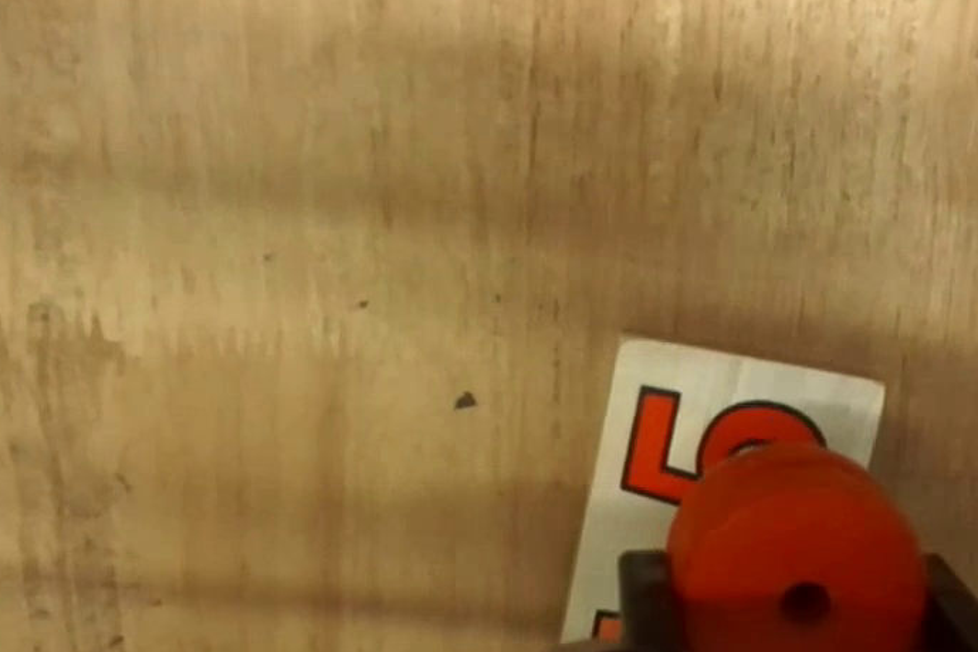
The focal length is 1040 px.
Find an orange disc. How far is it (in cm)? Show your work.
Position in the image: (797, 567)
Endpoints: (681, 599), (918, 549)
Span in pixels = sqrt((918 - 681)^2 + (599 - 549)^2) = 242 px
True span ≈ 3.4 cm
Distance from the camera = focal length * true span / span in pixels = 1040 * 3.4 / 242 = 14.6 cm
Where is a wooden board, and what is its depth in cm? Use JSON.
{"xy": [701, 404], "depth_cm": 21.3}
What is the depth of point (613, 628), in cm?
22.2
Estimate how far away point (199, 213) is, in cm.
20.1
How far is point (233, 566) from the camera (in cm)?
22.0
